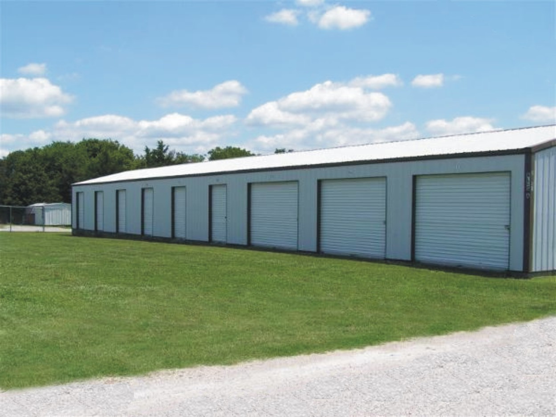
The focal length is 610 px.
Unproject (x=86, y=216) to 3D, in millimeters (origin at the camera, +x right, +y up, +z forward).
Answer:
(-13182, -551, 42188)

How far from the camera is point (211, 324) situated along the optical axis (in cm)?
912

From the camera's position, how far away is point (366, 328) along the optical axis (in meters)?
8.89

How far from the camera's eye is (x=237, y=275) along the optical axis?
48.2 feet

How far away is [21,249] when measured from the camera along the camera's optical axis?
920 inches

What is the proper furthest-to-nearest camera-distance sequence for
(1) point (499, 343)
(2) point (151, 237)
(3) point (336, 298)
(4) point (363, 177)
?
(2) point (151, 237), (4) point (363, 177), (3) point (336, 298), (1) point (499, 343)

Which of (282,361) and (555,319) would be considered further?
(555,319)

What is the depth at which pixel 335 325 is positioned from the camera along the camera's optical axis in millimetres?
9125

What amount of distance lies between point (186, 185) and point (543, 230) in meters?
18.3

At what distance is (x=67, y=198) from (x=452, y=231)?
6782 centimetres

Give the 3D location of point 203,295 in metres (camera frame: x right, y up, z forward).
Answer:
(-1.43, -1.66, 11.76)

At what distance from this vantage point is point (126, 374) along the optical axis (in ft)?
21.5

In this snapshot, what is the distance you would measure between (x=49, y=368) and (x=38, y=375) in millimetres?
282

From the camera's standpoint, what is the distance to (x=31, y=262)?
17797 mm

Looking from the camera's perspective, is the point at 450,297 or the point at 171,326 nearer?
the point at 171,326

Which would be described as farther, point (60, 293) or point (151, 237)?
point (151, 237)

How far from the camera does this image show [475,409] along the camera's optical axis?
5398 millimetres

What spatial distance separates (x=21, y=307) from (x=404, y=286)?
7607mm

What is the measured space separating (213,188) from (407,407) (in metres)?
23.1

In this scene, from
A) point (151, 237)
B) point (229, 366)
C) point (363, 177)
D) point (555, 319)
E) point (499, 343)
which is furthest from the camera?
point (151, 237)

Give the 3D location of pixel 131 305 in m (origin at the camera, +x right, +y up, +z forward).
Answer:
(-2.52, -1.68, 10.57)

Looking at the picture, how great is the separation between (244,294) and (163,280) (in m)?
2.78

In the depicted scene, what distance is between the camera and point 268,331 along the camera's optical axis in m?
8.66
